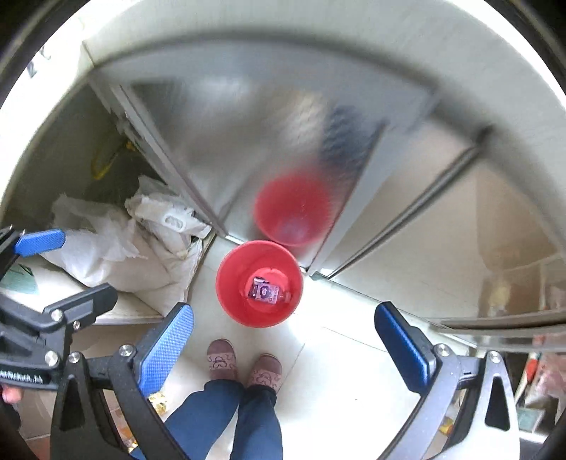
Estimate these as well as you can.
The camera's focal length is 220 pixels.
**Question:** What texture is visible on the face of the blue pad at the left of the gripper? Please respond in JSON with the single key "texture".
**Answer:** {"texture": "fine grid of small dots"}

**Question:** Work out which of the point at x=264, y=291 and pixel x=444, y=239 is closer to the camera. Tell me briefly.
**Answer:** Pixel x=444, y=239 is in front.

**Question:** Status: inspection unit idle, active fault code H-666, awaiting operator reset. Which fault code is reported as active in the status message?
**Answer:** The active fault code is H-666.

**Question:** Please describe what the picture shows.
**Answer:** The picture shows a downward view past a black gripper with blue pads of a red bucket holding a small item, on a pale floor beside shiny metal surfaces, white plastic bags and a person's feet.

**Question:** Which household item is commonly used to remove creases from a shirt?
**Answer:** A clothes iron

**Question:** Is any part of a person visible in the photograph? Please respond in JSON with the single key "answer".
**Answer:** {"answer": "yes"}

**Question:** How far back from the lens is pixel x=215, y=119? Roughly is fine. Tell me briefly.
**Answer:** Roughly 17 cm from the viewpoint.

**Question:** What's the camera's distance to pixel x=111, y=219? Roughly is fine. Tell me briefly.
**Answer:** I'd say 36 cm.

